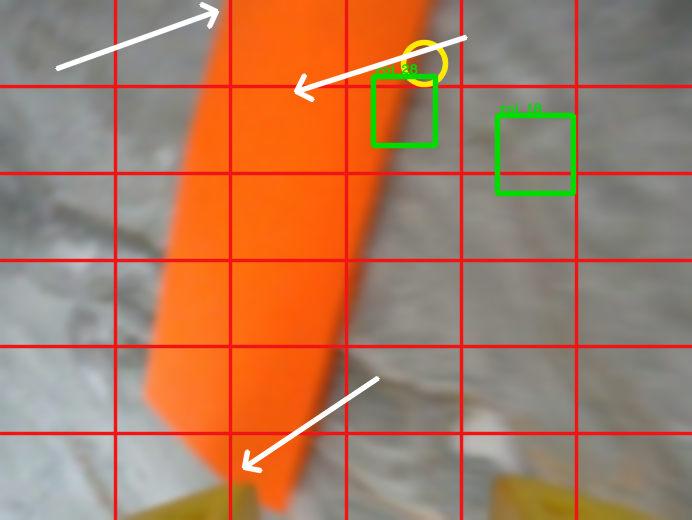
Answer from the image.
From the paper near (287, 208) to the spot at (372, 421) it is 8.3 cm.
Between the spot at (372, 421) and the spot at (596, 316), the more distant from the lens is the spot at (372, 421).
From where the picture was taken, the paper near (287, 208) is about 23.4 cm away.
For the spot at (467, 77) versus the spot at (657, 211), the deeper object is the spot at (467, 77).
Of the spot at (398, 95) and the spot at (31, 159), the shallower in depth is the spot at (398, 95).
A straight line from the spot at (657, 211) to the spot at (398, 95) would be 8.9 cm long.
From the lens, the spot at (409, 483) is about 20.7 cm away.
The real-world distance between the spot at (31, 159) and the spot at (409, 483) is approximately 26.4 cm.
